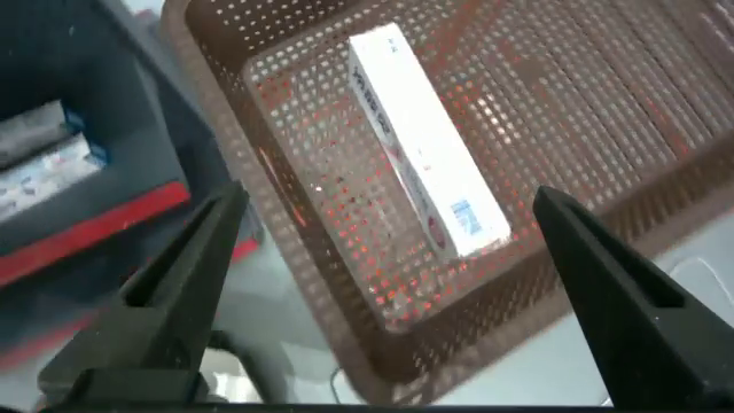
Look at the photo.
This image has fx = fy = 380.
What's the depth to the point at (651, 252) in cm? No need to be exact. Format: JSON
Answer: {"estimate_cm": 26}
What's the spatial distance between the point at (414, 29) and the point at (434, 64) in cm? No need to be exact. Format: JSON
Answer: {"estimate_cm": 5}
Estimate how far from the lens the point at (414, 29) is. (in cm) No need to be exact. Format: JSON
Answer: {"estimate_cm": 41}
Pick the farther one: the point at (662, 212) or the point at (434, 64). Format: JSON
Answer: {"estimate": "point at (434, 64)"}
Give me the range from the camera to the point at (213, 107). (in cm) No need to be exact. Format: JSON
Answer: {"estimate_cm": 29}
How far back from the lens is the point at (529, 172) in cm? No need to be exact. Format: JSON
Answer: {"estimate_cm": 38}
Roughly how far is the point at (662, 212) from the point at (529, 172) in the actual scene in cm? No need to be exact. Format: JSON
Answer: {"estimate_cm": 12}
